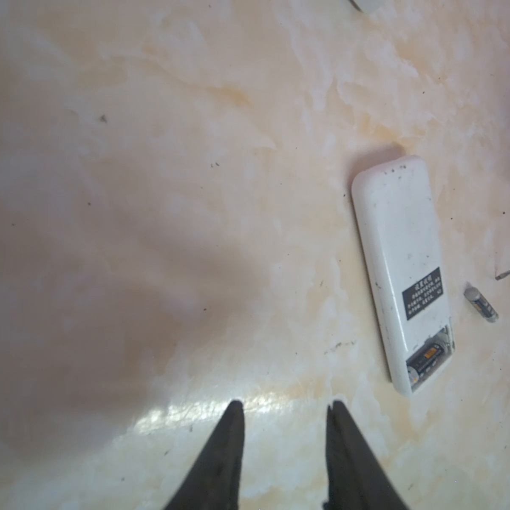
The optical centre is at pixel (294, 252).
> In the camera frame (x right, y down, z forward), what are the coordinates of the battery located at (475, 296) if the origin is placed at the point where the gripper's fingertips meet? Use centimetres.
14.9, -2.1, 12.7
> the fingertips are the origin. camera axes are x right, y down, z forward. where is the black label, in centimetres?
8.1, -2.9, 7.3
